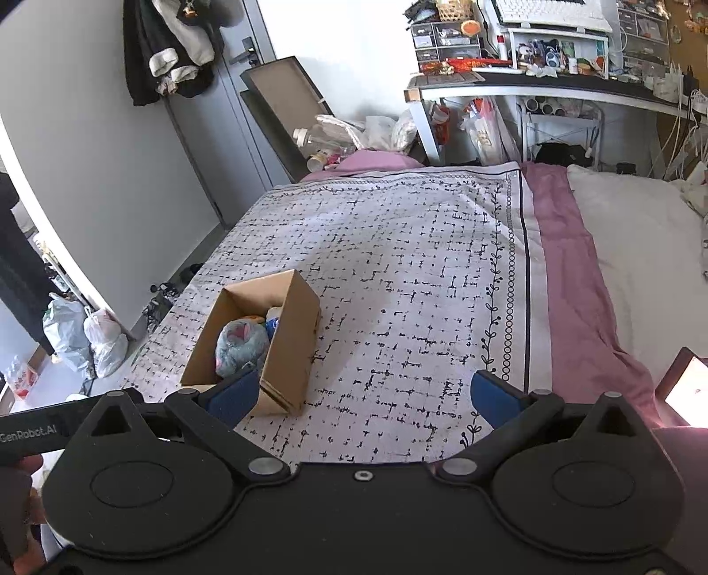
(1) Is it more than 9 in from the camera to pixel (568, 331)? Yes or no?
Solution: Yes.
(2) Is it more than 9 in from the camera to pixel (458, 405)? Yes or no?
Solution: Yes.
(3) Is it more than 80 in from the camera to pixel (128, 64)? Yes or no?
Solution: No.
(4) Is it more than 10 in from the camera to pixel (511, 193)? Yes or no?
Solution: Yes.
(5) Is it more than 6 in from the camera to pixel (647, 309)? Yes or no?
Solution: Yes.
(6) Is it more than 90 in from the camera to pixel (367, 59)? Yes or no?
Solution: No.
